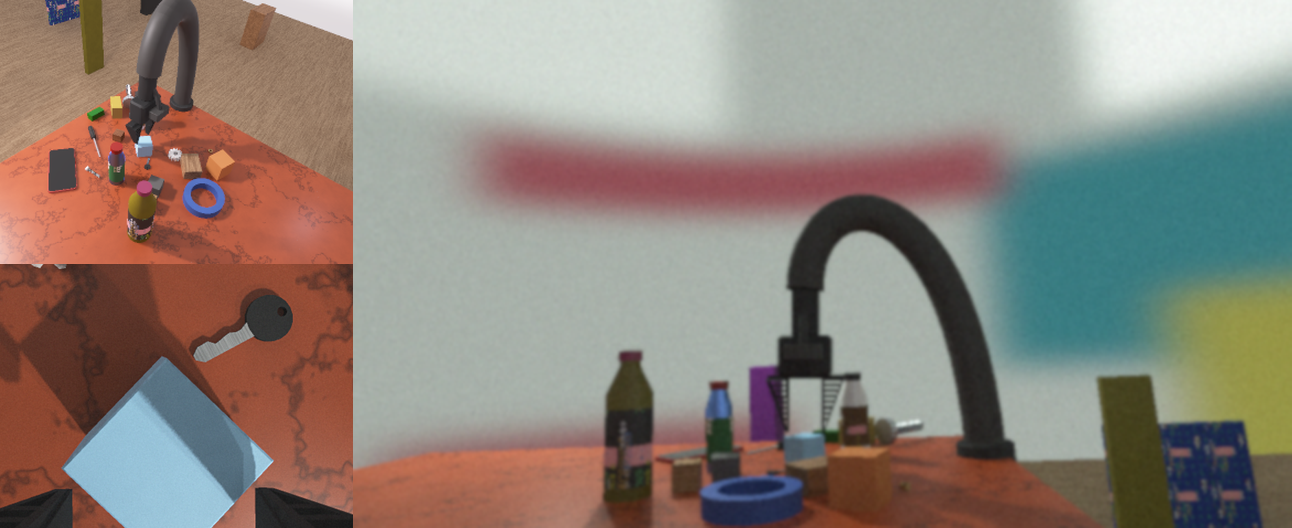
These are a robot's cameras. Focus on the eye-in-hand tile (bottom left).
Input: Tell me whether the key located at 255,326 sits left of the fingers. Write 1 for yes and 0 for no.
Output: 0
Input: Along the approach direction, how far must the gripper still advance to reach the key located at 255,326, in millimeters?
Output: That'd be 47 millimeters.
